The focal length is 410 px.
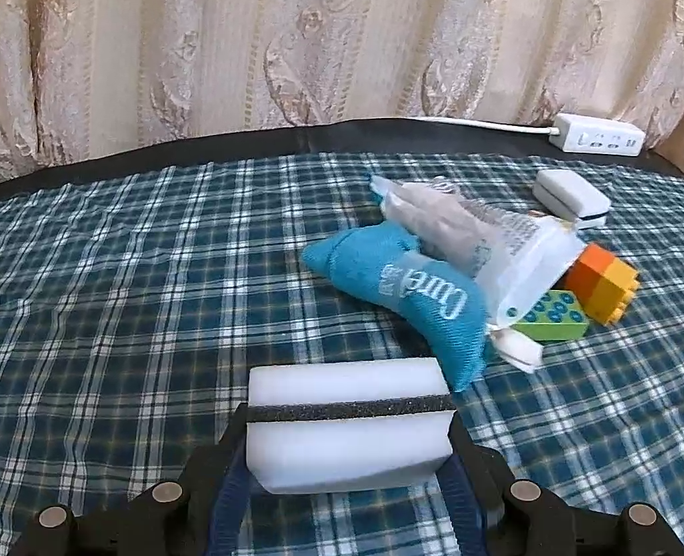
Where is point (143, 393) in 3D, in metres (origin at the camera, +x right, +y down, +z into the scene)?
(-0.098, 0.055, 0.180)

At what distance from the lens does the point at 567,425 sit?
170mm

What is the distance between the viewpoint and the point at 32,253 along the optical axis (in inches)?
10.54

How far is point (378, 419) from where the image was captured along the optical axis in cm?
9.8

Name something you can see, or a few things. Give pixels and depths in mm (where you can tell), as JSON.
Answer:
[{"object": "plaid-covered table", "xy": [47, 337], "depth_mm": 203}, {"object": "white power strip", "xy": [597, 137], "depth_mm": 458}, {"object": "teal pouch", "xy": [407, 290], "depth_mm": 187}, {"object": "orange-yellow brick", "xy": [604, 280], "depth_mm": 213}, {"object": "clear plastic packet", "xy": [467, 230]}, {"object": "green brick", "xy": [551, 313], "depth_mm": 211}]

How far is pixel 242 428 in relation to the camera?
9.6 centimetres

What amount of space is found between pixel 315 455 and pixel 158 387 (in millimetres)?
125

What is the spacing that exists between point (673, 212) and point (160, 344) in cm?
52.4

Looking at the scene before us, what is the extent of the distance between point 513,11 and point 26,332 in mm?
544

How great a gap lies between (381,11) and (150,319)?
0.358 m

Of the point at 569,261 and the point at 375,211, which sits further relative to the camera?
the point at 375,211

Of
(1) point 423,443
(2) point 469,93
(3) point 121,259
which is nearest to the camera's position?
(1) point 423,443

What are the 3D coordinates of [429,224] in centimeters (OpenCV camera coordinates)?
(5.0, -3.1, 23.0)

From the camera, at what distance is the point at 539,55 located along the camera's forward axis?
410mm

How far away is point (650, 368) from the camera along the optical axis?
0.642 ft

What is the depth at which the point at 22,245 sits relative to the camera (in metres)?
0.276

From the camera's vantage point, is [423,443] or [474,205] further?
[474,205]

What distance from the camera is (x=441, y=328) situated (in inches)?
6.92
